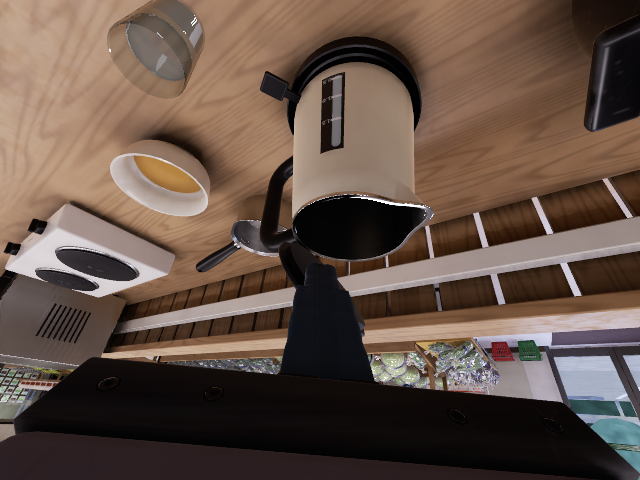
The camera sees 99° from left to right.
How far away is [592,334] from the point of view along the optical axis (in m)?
3.835

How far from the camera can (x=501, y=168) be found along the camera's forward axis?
0.457m

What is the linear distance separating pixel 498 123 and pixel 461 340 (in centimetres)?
206.2

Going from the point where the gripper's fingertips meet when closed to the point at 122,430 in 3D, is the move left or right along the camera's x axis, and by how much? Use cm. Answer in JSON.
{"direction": "left", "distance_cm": 3.8}

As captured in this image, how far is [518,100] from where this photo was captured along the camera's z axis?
0.361 meters

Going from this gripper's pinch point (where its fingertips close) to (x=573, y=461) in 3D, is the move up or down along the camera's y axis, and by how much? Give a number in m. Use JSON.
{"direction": "down", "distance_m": 0.018}

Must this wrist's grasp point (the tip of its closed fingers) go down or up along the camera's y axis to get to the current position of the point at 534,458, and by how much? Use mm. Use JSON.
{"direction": "down", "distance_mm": 17}

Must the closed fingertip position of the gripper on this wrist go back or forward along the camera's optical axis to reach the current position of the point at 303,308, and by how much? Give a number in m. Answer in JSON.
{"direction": "back", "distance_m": 0.074}

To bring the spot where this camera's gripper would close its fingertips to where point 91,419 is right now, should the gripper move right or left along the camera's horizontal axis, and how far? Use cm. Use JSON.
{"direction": "left", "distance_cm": 4.5}

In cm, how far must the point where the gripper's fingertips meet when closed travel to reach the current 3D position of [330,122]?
15.9

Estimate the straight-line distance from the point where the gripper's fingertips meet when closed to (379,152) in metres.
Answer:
0.130

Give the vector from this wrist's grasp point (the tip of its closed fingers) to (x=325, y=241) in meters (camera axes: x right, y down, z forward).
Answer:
(0.007, -0.027, 0.130)

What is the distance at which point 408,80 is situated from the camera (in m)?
0.333

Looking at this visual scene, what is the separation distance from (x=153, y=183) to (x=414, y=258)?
0.544 metres

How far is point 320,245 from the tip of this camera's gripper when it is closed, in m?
0.123

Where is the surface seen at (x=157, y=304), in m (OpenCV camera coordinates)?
(-0.692, 0.274, 1.166)

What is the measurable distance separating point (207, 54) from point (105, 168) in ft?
1.130

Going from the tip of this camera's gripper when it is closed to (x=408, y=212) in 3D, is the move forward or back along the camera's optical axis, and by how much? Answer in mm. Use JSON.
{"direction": "forward", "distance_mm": 82}

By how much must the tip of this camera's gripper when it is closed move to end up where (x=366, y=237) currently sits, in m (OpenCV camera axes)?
(0.058, -0.032, 0.135)

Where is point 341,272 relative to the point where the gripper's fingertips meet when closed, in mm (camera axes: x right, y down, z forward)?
(54, 53, 483)
